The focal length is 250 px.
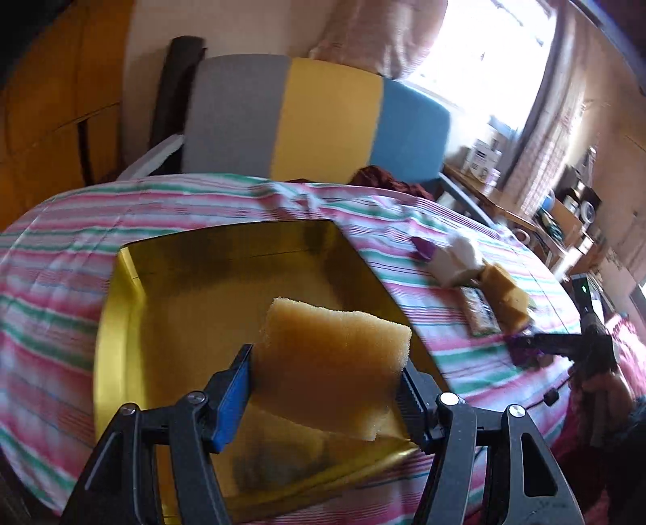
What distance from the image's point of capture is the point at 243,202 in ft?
1.35

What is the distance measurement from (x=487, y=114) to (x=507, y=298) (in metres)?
1.53

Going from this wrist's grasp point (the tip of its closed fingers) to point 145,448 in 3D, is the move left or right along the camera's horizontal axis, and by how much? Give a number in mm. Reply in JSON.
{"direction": "left", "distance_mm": 56}

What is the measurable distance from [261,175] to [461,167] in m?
1.20

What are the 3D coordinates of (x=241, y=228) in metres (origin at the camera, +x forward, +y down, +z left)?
(0.281, -0.063, 0.095)

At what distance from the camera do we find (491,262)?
0.50m

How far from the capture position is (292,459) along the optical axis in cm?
16.4

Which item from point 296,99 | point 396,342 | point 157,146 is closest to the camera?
point 396,342

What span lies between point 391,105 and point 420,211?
0.65 metres

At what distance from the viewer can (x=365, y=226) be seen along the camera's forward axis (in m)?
0.44

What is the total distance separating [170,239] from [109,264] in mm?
125

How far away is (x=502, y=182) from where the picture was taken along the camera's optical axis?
1.29 meters

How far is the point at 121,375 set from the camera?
163 millimetres

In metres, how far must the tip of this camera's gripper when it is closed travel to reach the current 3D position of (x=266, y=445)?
0.12

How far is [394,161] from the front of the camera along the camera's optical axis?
93.4 cm

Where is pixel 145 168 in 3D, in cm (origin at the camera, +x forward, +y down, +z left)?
(52.3, -32.6, 50.2)

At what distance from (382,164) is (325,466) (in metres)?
1.04

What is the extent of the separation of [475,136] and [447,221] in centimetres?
118.6

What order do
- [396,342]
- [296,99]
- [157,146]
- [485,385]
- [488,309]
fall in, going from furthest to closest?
1. [296,99]
2. [157,146]
3. [488,309]
4. [485,385]
5. [396,342]

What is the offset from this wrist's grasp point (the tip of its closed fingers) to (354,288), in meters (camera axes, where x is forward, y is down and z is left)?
(0.158, -0.026, -0.040)

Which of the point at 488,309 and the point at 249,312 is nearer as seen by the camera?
the point at 249,312

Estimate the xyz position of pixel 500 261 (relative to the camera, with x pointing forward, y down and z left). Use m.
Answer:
(0.525, -0.055, -0.470)

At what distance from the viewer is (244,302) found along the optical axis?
0.27 metres

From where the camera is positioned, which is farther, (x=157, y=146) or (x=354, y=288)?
(x=157, y=146)

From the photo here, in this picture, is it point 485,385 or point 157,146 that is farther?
point 157,146

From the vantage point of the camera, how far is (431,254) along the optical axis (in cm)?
38.8

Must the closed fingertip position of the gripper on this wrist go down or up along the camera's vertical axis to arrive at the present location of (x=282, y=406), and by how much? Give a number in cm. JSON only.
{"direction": "down", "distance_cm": 2.1}
